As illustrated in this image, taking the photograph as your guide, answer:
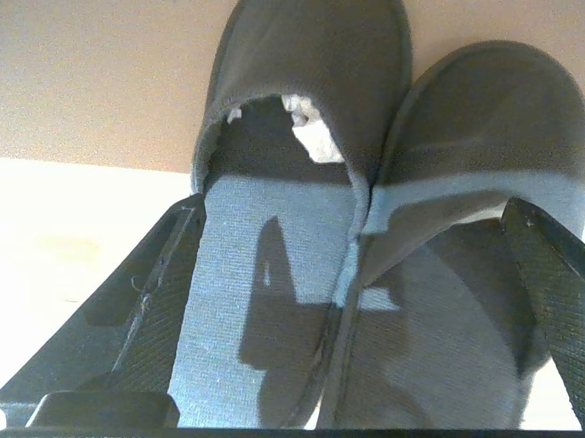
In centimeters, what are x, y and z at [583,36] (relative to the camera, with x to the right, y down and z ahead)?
(17.3, -10.9, 21.7)

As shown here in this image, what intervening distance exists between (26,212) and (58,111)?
0.191ft

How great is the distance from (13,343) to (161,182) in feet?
0.53

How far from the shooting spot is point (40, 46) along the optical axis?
0.769 ft

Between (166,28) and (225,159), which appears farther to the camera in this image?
(166,28)

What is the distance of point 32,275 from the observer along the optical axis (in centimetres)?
21.0

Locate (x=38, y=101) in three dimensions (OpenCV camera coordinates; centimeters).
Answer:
(-14.0, -6.5, 22.9)

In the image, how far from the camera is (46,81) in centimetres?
23.1

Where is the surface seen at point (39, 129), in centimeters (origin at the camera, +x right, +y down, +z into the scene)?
(-13.8, -4.9, 22.6)

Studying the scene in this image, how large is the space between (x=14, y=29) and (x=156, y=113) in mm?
96

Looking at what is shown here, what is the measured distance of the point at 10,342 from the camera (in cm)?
27.1

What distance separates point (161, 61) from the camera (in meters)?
0.23

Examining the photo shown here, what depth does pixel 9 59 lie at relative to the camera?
23.4 centimetres

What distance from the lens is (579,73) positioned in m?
0.22

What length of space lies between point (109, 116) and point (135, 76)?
0.089ft

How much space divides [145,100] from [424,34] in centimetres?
16.4

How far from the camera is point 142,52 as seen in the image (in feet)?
0.76

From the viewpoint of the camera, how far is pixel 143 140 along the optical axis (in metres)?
0.22
